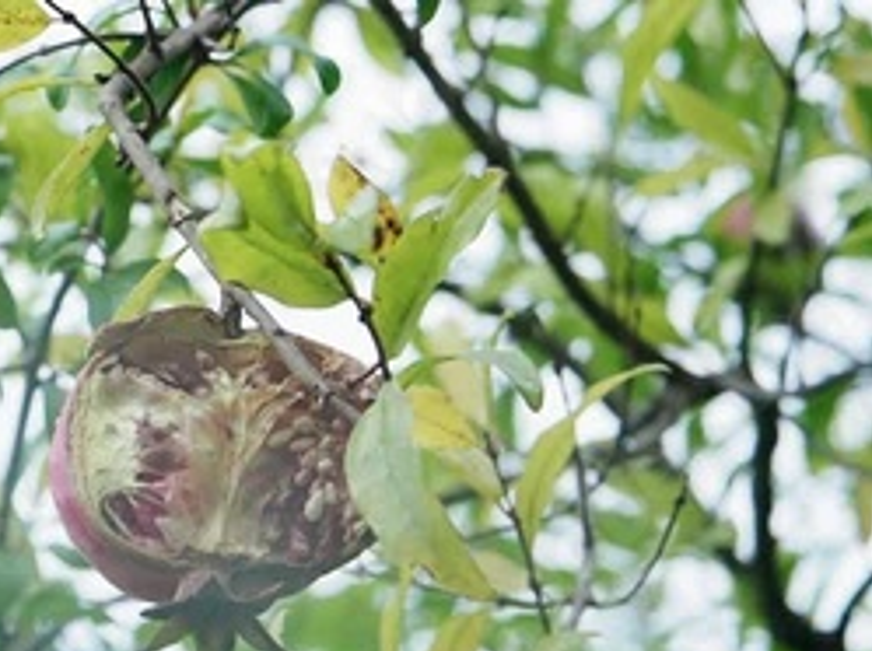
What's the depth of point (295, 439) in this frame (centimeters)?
I'd estimate 100.3 cm.
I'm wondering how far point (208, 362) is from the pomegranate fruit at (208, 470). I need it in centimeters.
Approximately 3.1 cm.
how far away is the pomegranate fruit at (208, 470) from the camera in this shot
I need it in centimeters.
It's 100.4 cm away.
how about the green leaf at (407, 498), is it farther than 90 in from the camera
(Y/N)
N
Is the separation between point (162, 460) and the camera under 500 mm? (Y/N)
N
